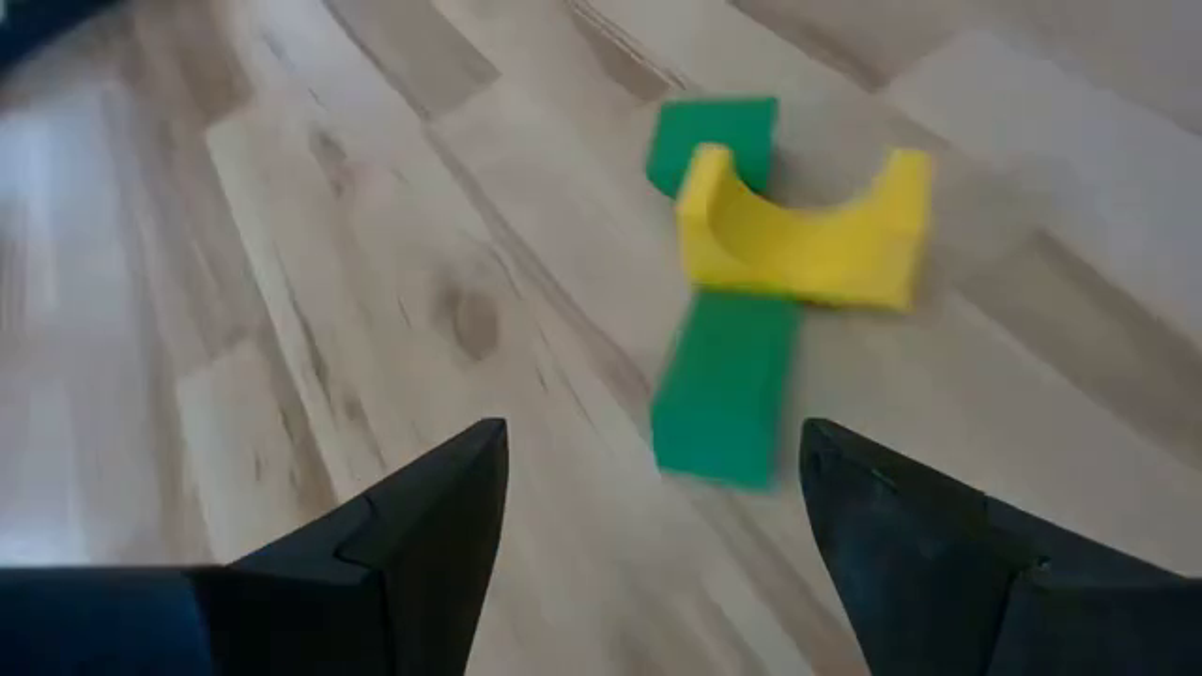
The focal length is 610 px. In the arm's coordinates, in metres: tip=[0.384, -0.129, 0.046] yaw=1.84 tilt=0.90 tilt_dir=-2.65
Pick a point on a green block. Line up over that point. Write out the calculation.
Green block: pixel (718, 378)
Where the gripper would land: (707, 524)
Error right in the image ≈ 0.008 m
Error up in the image ≈ 0.031 m
Image right, in the arm's axes = (cos(yaw), sin(yaw)) = (cos(1.84), sin(1.84)) = (-0.266, 0.964)
Image up, in the arm's axes = (-sin(yaw), cos(yaw)) = (-0.964, -0.266)
Move = error right × image right + error up × image up = 0.008 × (-0.266, 0.964) + 0.031 × (-0.964, -0.266) = (-0.032, -0.001) m
Goal = tip + move = (0.384, -0.129) + (-0.032, -0.001) = (0.352, -0.130) m
Distance to move = √((-0.032)² + (-0.001)²) = 0.032 m
Lined up already (within 0.02 m)? 0.032 ≥ 0.02, so no
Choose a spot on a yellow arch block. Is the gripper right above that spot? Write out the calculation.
Yellow arch block: pixel (806, 231)
Where the gripper would land: (707, 524)
Error right in the image ≈ 0.037 m
Error up in the image ≈ 0.076 m
Image right, in the arm's axes = (cos(yaw), sin(yaw)) = (cos(1.84), sin(1.84)) = (-0.266, 0.964)
Image up, in the arm's axes = (-sin(yaw), cos(yaw)) = (-0.964, -0.266)
Move = error right × image right + error up × image up = 0.037 × (-0.266, 0.964) + 0.076 × (-0.964, -0.266) = (-0.083, 0.015) m
Goal = tip + move = (0.384, -0.129) + (-0.083, 0.015) = (0.301, -0.114) m
Distance to move = √((-0.083)² + 0.015²) = 0.084 m
Lined up (within 0.02 m)? 0.084 ≥ 0.02, so no
